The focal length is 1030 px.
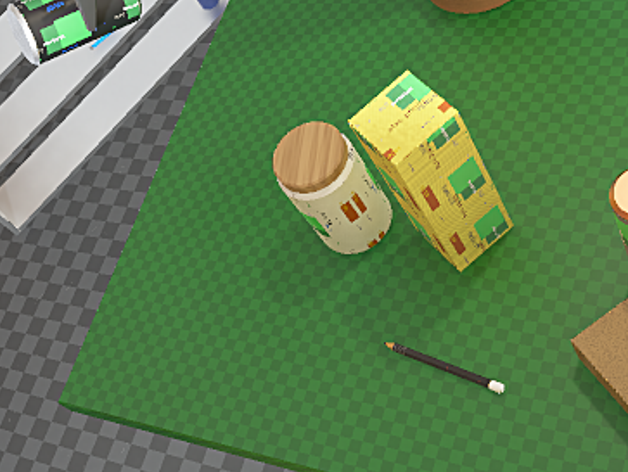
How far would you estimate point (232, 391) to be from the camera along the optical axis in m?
1.03

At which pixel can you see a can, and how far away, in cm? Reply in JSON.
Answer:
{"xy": [63, 21], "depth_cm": 98.2}

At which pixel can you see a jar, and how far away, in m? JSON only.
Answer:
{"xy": [331, 187], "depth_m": 0.954}

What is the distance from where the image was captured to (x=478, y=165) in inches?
35.68

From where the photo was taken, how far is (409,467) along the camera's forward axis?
3.052 feet

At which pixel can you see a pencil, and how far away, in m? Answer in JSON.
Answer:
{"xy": [447, 367], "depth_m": 0.952}

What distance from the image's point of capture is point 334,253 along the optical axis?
1065mm

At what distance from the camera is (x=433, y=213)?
2.997 ft

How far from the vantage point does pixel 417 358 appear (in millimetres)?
969
